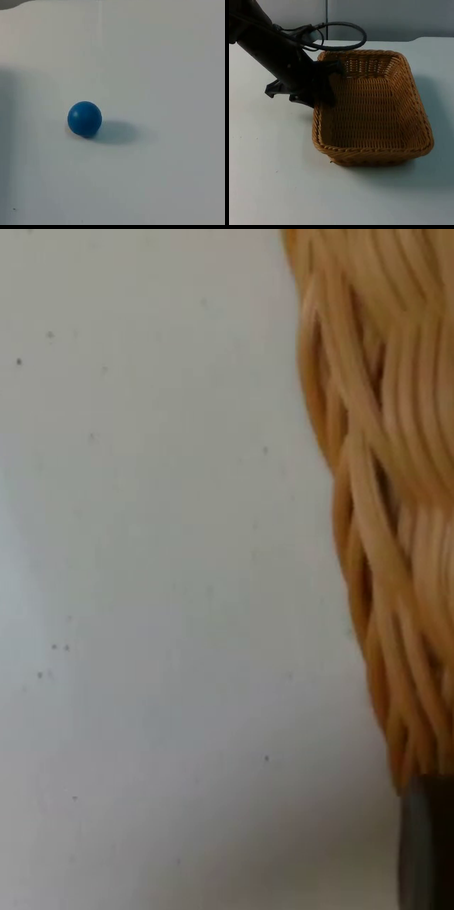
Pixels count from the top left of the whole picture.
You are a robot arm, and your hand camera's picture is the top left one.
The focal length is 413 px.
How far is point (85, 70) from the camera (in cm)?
60.6
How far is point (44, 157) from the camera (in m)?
0.50
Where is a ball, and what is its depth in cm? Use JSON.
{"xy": [84, 118], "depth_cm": 49.3}
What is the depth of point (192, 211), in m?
0.44
